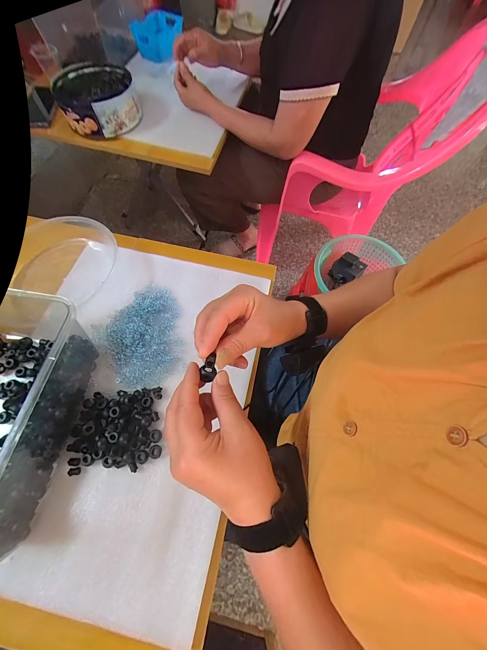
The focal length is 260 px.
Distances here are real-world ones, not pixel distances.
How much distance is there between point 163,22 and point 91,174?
637 millimetres

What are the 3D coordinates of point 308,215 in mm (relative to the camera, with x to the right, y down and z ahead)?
(209, -353, 853)

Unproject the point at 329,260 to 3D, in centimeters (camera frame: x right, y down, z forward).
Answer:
(24.7, -18.4, 75.6)

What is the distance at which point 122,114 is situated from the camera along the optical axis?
2.000 feet

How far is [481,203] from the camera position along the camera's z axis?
1.25 m

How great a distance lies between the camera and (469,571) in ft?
0.43

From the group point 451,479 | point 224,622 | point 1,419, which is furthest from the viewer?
point 224,622

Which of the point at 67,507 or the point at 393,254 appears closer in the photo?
the point at 67,507

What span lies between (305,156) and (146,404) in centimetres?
65.8

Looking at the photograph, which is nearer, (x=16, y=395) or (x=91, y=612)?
(x=91, y=612)

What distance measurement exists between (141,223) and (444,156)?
1.04 meters

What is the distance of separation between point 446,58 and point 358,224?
46.3 centimetres

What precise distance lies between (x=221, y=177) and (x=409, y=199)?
1018mm

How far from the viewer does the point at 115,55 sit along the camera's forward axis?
0.78 meters

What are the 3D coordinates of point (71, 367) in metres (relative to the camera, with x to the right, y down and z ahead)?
(-0.245, 0.060, 0.374)

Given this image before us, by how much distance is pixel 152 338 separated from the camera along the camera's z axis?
436 millimetres

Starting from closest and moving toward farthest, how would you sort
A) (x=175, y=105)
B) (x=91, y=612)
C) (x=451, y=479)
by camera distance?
(x=451, y=479), (x=91, y=612), (x=175, y=105)

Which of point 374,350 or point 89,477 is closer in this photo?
point 374,350

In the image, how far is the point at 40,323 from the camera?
42.2cm

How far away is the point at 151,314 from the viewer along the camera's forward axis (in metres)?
0.45

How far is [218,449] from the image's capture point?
214 millimetres

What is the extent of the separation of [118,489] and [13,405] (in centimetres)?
19.6

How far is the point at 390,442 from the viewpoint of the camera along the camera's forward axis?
0.655ft
